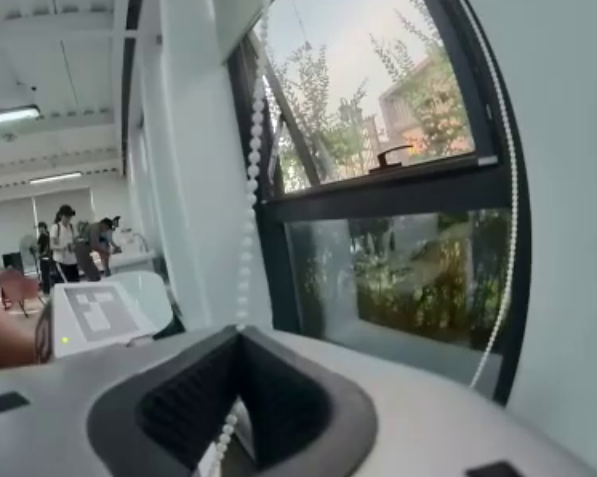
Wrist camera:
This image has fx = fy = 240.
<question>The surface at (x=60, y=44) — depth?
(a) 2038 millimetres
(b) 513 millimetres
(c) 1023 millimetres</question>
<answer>c</answer>
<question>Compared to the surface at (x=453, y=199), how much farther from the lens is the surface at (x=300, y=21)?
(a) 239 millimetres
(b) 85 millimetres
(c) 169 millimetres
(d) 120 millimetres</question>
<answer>a</answer>
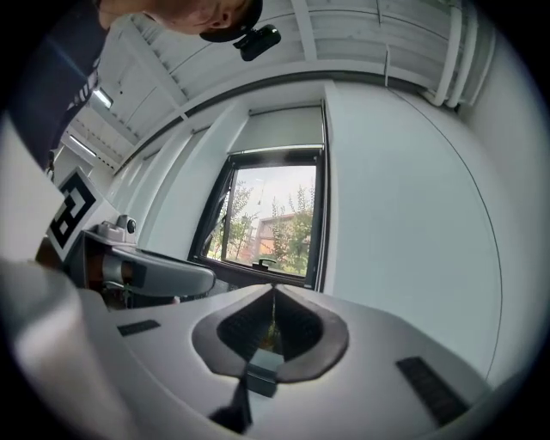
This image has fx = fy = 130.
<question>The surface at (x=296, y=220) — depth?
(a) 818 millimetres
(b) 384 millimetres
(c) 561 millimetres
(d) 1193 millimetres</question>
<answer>a</answer>
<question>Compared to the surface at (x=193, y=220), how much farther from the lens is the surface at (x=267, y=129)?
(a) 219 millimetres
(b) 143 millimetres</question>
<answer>a</answer>
